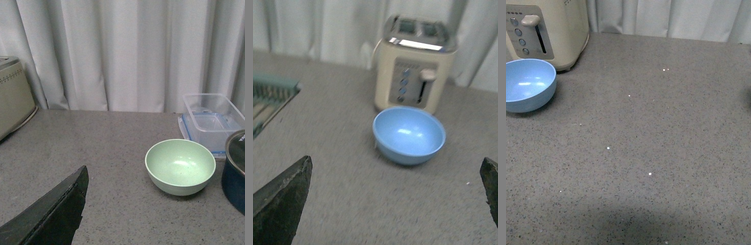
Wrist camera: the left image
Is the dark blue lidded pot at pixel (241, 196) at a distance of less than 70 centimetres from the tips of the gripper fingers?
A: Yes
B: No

A: Yes

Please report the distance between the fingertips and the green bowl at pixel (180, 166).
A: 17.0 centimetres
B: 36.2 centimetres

B: 36.2 centimetres

